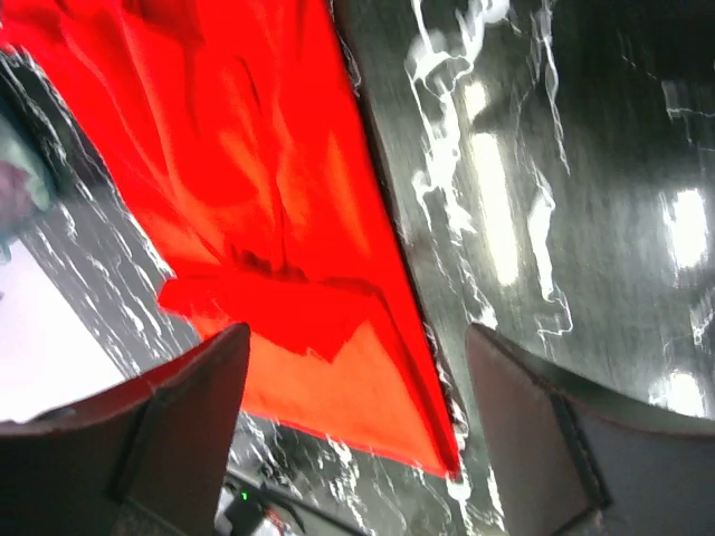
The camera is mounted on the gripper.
forward gap from the fingertips along the approach axis to the red cloth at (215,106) (m) = 0.139
side offset from the jaws to the red cloth (m; use signs: + is right) = -0.077
